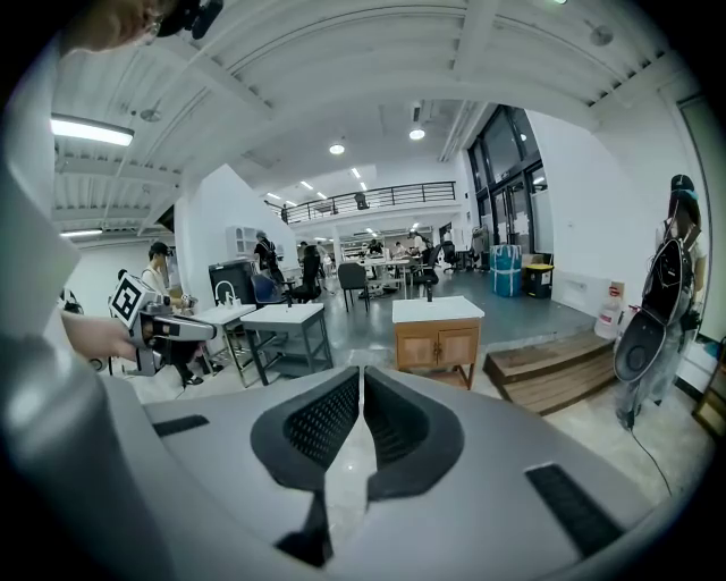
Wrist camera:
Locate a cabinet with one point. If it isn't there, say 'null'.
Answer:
x=436, y=331
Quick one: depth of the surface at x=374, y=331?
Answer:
2.0 m, roughly.
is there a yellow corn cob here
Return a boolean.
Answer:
false
